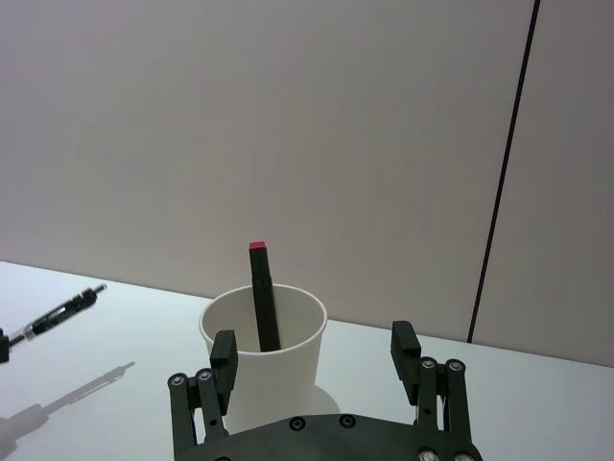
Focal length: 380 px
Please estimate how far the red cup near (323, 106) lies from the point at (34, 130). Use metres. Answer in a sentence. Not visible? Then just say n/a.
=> n/a
Work out how far the point at (216, 289) is from the camera's viewpoint. Use metres. Answer in a sentence.
=> I'd say 0.495 m.
